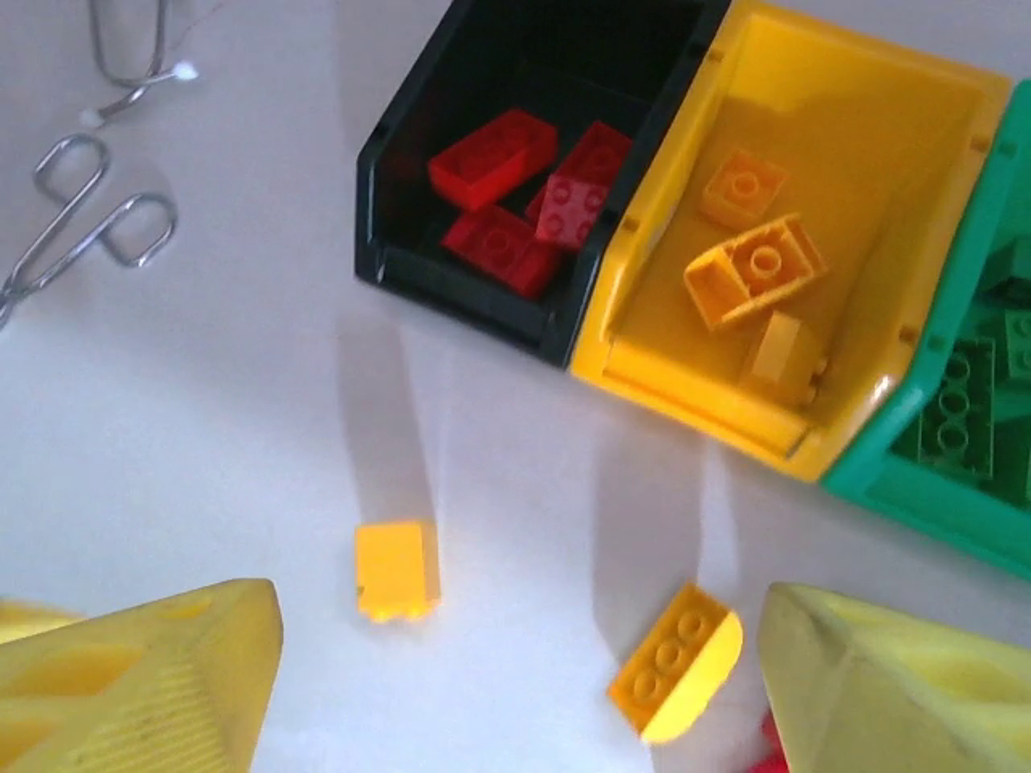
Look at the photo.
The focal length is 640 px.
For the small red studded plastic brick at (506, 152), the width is 0.036 meters.
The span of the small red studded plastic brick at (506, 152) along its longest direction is 0.070 meters.
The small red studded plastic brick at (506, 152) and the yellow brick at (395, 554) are 0.207 meters apart.
